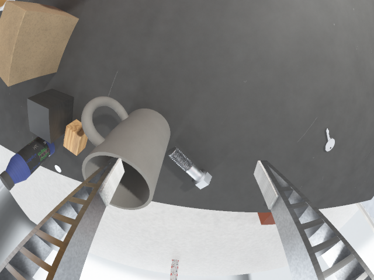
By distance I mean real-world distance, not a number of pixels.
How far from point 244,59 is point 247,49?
1.3 centimetres

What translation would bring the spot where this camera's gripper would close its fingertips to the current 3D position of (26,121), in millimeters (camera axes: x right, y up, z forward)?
(-335, 54, 113)

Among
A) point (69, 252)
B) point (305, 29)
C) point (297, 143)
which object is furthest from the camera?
point (297, 143)

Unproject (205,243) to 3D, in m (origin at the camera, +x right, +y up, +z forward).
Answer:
(0.269, -1.514, 1.933)

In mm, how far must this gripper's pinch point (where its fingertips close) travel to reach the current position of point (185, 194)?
185

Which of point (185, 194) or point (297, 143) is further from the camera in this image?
point (185, 194)

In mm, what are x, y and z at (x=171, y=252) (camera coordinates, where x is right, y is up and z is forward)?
(-264, -1927, 2183)

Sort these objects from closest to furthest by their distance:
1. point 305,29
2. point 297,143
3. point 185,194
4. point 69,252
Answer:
point 69,252 < point 305,29 < point 297,143 < point 185,194

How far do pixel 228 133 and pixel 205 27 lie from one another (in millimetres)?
134

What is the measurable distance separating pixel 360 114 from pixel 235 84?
0.916ft

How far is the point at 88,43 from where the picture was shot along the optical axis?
14.6cm

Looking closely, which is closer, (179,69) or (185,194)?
(179,69)

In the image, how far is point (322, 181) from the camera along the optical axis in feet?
0.790

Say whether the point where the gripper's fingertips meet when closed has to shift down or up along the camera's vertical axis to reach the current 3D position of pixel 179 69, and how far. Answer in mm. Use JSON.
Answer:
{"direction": "up", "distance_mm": 96}

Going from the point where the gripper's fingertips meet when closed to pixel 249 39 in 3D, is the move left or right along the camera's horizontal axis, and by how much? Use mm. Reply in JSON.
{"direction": "right", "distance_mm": 70}

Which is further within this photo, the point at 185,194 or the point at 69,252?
the point at 185,194

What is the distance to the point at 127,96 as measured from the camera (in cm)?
18.0

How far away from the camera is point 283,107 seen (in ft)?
0.581

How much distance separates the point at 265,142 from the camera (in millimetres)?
202

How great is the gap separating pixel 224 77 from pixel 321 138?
0.644 feet

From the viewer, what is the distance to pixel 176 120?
19.4 cm

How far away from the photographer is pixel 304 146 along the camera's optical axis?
202 millimetres

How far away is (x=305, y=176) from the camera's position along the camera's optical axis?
0.233 m

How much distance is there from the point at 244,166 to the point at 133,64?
0.678 ft

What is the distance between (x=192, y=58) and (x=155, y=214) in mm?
1757

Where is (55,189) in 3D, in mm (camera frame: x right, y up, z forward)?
(-1874, -714, 1606)

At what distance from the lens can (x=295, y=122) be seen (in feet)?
0.608
